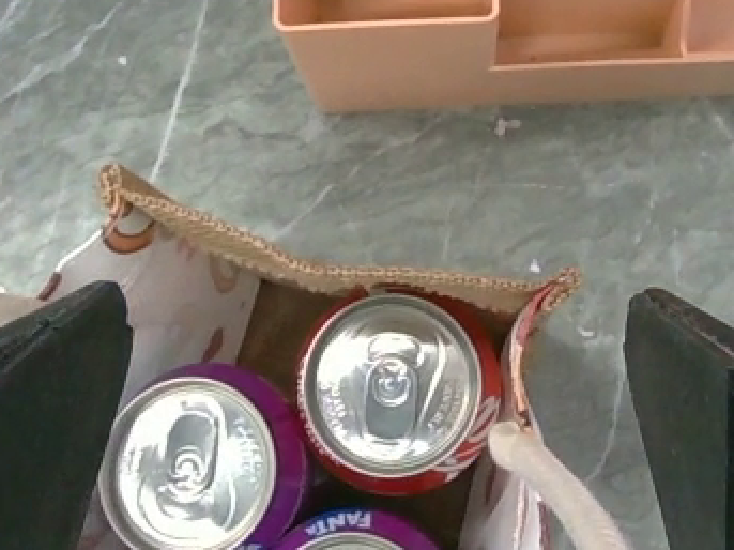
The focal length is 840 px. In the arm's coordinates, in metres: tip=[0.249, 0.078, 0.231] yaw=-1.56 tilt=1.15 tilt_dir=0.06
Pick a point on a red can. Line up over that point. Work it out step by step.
Red can: at (399, 384)
Spot straight below the gripper: (433, 351)
Offset right in the picture ≈ -0.010 m
Offset up in the picture ≈ -0.010 m
Picture right, in the arm's axes = (cos(yaw), sin(yaw)) = (cos(-1.56), sin(-1.56)) = (0.011, -1.000)
Picture up, in the arm's axes = (-sin(yaw), cos(yaw)) = (1.000, 0.011)
Move = offset right * picture right + offset up * picture up = -0.010 * (0.011, -1.000) + (-0.010) * (1.000, 0.011) = (-0.010, 0.010) m
Target = tip + move = (0.249, 0.078) + (-0.010, 0.010) = (0.239, 0.088) m
Length of the move = sqrt((-0.010)^2 + 0.010^2) = 0.014 m
Lined up already (within 0.02 m)? 0.014 < 0.02, so yes
